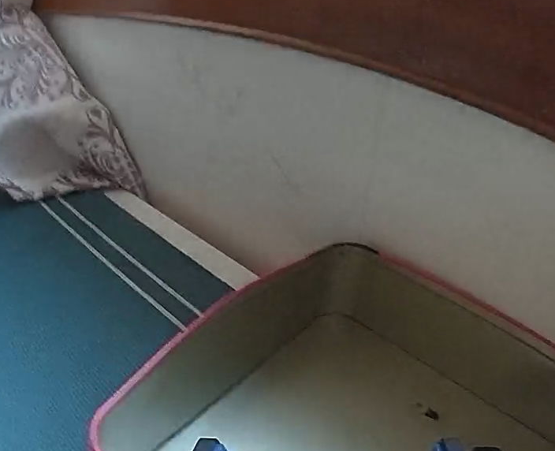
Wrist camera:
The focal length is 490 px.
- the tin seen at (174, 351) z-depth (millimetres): 201
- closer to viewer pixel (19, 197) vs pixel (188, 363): pixel (188, 363)
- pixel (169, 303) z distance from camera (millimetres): 290
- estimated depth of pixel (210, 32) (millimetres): 275
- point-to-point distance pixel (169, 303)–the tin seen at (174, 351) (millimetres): 92
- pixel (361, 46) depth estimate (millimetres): 214
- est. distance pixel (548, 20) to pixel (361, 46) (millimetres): 86
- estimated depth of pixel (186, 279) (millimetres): 309
